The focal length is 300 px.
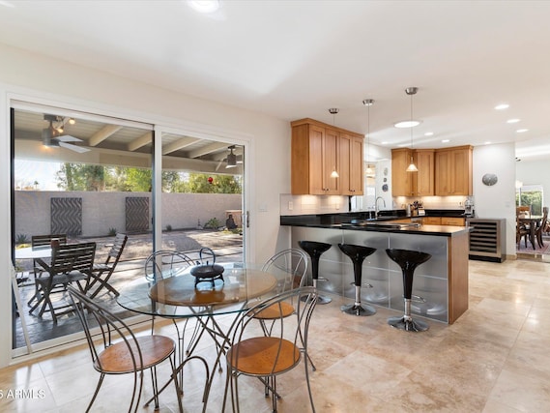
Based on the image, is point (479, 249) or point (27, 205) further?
point (479, 249)

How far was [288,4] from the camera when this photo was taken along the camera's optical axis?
1881mm

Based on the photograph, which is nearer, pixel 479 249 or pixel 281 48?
pixel 281 48

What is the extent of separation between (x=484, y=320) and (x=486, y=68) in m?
2.57

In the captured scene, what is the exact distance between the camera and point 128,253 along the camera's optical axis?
317cm

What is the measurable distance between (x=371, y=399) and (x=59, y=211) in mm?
2977

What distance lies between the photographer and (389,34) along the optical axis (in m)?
2.20

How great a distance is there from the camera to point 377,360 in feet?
7.76

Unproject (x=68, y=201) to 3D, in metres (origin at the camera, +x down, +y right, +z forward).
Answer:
(-0.04, -1.91, 2.80)

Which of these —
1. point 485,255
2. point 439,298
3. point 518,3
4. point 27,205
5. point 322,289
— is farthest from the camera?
point 485,255

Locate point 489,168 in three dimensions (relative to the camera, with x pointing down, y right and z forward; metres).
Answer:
(-0.84, 4.80, 6.44)

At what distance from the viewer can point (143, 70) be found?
9.26 ft

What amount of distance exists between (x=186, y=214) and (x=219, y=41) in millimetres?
1911

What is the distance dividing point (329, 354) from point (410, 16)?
8.63 feet

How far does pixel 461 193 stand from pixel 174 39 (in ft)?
22.2

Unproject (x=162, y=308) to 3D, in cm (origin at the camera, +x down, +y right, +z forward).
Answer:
(57, -63, 168)

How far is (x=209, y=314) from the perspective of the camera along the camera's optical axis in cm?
155

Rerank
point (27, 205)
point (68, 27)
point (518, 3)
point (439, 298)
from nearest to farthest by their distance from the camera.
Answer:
point (518, 3) < point (68, 27) < point (27, 205) < point (439, 298)

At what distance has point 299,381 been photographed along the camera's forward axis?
2.12 meters

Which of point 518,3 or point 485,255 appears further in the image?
point 485,255

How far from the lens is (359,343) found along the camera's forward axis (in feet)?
8.69

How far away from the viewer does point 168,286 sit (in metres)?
2.01

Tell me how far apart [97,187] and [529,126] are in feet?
21.1
